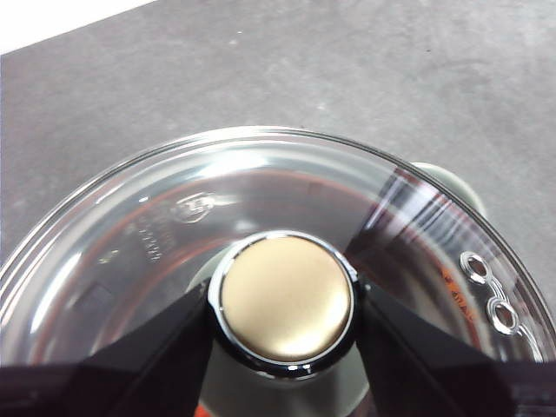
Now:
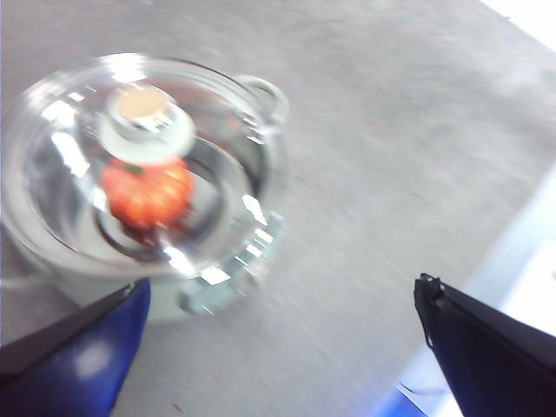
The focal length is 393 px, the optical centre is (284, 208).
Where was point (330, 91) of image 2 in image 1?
[487, 161]
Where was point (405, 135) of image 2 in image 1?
out of view
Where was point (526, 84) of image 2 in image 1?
out of view
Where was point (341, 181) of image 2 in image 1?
hidden
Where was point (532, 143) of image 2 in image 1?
out of view
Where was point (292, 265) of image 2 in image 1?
out of view
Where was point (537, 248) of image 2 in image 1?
out of view
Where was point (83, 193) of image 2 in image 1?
hidden
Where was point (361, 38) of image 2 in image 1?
[517, 84]
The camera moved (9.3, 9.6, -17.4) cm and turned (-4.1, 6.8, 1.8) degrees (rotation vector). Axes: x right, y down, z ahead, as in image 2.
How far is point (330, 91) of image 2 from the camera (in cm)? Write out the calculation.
Same point in image 1: (487, 161)
Lens distortion: small
With the camera's turn undone = (487, 161) rotated by (4.1, -6.8, -1.8) degrees = (431, 130)
Shift in x = 431 − 330 = 101 px
Pixels from centre = 431 − 284 = 147 px
Depth = (focal length × move right − pixels from centre × move ahead) / shift = (393 × 9.3 − 147 × (-17.4)) / 101 = (3654.9 − (-2557.8)) / 101 = 6212.7 / 101 = 61.5 cm
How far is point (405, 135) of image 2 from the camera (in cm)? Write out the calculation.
Same point in image 1: out of view, so can't triangulate
Depth ≈ 60.2 cm
